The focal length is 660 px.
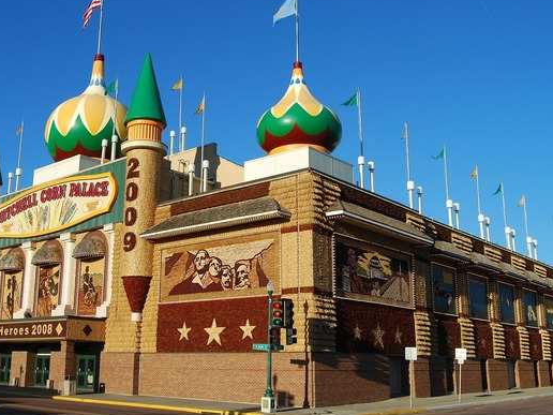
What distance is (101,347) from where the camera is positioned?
3916 centimetres

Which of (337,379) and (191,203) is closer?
(337,379)

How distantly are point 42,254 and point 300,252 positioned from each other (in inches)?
796

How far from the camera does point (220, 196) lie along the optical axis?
35307 millimetres

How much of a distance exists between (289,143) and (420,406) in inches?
617

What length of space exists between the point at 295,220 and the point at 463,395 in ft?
55.2

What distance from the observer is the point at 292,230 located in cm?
3133

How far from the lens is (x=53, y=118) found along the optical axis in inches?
1814

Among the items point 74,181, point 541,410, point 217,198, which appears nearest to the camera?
point 541,410

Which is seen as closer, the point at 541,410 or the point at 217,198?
the point at 541,410

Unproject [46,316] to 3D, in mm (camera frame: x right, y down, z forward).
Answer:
(-14323, 6813, 40123)

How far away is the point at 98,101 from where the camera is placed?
4558 centimetres

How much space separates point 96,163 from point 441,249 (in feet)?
76.5

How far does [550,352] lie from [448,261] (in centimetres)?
1917

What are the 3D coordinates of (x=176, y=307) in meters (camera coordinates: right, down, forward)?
(-5.46, 5.43, 35.41)

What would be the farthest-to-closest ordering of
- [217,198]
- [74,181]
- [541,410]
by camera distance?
[74,181] > [217,198] > [541,410]

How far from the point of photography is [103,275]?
39212mm

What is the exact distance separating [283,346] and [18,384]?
79.3 feet

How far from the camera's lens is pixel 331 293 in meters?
31.2

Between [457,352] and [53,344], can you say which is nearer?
[457,352]

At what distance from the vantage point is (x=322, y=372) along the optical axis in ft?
97.7

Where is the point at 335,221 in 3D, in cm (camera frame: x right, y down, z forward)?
(290, 68, 3221)

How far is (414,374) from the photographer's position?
36107 mm
